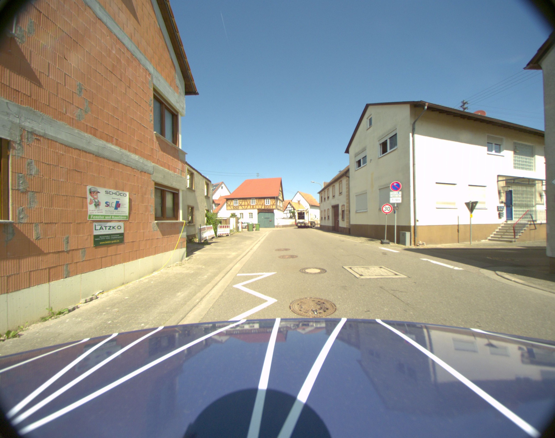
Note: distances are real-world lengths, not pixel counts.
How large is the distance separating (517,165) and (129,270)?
24.3 m

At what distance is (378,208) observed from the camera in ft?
45.8

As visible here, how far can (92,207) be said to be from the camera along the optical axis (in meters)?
4.06

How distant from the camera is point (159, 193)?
256 inches

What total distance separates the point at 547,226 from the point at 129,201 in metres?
11.1

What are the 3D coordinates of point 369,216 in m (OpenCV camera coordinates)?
(7.07, -0.34, 15.22)

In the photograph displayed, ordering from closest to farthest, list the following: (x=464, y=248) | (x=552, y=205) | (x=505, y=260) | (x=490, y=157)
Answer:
(x=552, y=205), (x=505, y=260), (x=464, y=248), (x=490, y=157)

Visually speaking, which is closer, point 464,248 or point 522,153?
point 464,248

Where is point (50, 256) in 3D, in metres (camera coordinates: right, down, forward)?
(-3.90, 0.60, 3.34)

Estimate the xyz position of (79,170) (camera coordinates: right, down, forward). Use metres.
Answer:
(-3.89, -0.98, 3.81)

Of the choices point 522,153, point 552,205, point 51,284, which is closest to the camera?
point 51,284

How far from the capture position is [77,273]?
148 inches

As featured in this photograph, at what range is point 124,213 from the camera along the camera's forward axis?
4.88 metres

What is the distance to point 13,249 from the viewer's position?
2.90 metres

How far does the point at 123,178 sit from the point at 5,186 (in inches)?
83.4

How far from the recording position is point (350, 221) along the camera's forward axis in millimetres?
18404

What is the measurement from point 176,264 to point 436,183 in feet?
47.0

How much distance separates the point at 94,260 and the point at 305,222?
30556 millimetres

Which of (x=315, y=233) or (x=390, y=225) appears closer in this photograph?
(x=390, y=225)

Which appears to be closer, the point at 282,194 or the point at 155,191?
the point at 155,191

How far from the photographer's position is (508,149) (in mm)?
13948

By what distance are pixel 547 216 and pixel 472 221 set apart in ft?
29.4

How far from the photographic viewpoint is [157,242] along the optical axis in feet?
20.0
